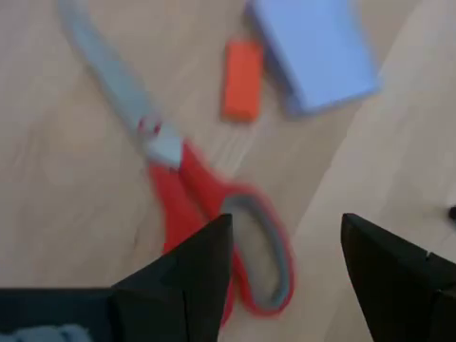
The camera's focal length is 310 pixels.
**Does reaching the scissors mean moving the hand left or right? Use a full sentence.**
To center on the scissors, the arm must translate left.

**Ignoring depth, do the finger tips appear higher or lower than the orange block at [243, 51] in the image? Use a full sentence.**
The finger tips are lower in the image.

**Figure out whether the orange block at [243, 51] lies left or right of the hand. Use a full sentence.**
Relative to the end effector, the orange block falls on the left.

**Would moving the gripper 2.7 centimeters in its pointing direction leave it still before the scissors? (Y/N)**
Y

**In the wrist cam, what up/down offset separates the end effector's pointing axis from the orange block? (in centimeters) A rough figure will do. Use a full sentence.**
In the end effector frame, the vertical misalignment between the approach axis and the orange block is 6 centimeters up.

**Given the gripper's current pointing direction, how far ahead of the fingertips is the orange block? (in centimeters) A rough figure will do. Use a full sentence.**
Measured along the approach axis, the fingertips are short of the orange block by 10 centimeters.

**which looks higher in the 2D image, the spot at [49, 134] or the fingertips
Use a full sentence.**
In the 2D image, the spot at [49, 134] appears higher than the fingertips.

